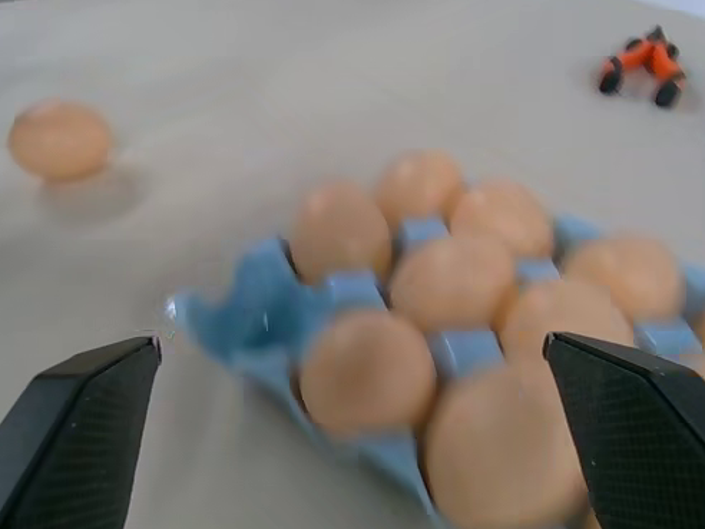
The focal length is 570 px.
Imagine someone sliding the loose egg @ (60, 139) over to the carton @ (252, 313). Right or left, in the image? right
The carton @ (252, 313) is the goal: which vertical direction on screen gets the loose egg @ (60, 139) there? down
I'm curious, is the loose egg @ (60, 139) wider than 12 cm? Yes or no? No.
